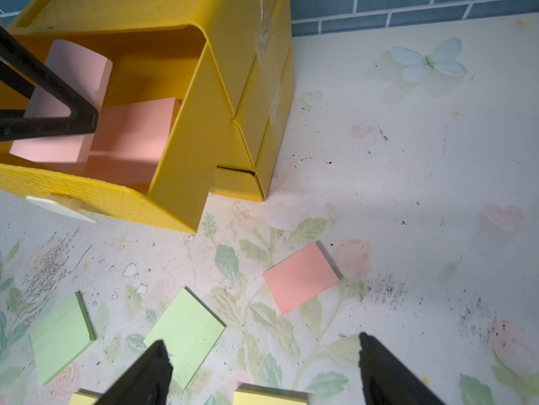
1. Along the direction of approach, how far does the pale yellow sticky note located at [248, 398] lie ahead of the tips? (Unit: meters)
0.079 m
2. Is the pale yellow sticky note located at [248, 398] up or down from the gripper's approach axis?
Down
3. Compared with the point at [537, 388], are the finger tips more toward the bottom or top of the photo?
Top
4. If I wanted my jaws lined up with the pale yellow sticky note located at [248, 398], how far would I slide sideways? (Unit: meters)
0.016 m to the left
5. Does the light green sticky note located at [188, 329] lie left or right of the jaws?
Left
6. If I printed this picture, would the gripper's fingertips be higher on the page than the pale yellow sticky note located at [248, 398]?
Yes
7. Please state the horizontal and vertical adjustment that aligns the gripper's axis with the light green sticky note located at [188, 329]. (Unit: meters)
0.092 m to the left / 0.162 m down
